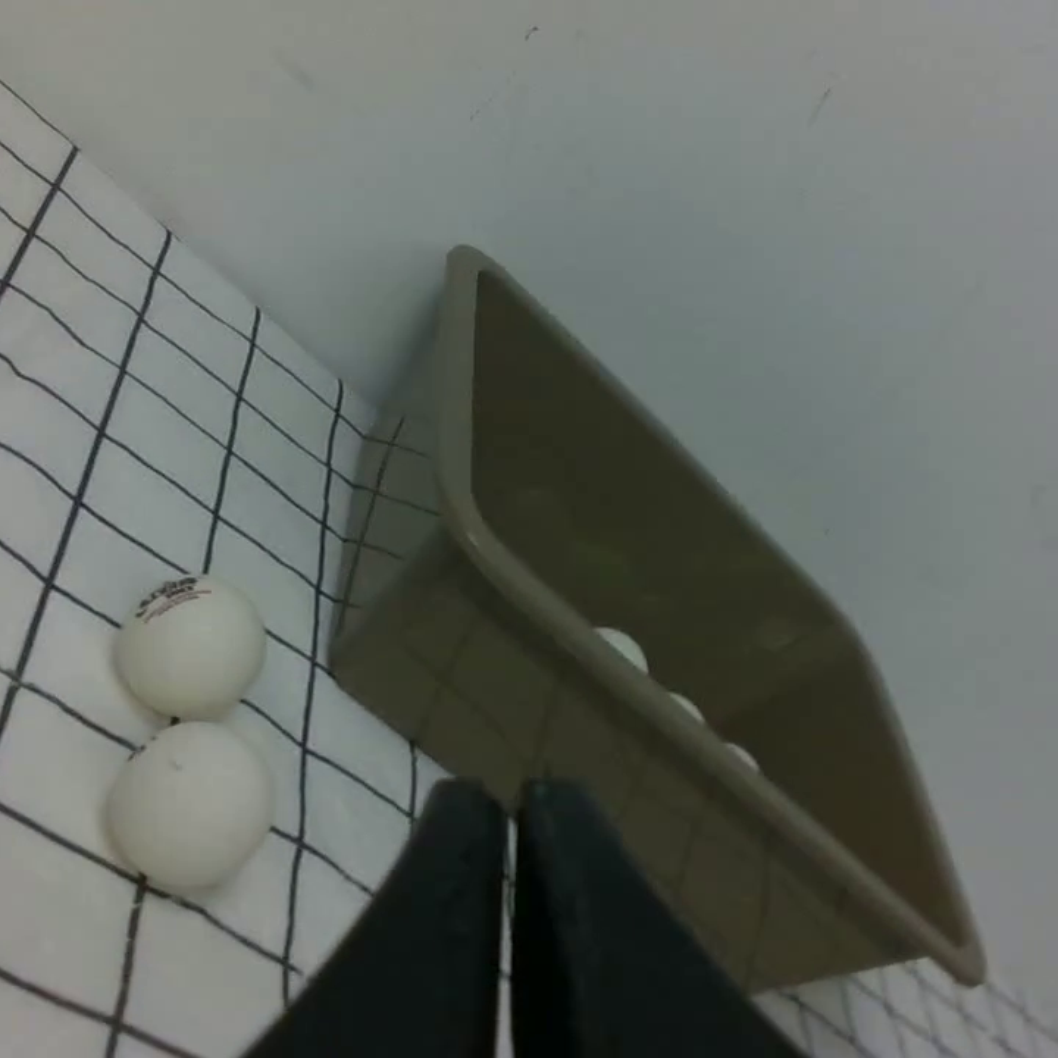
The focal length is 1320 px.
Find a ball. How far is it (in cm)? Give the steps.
Location: (191, 637)
Edges: (147, 706), (235, 590)
Apparent size = sqrt((235 - 147)^2 + (706 - 590)^2) = 146 px
Actual size: about 4.1 cm
Distance from the camera = focal length * actual size / apparent size = 1320 * 4.1 / 146 = 37.1 cm
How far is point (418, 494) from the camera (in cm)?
46.7
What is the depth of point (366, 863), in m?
0.426
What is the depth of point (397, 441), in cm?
53.6
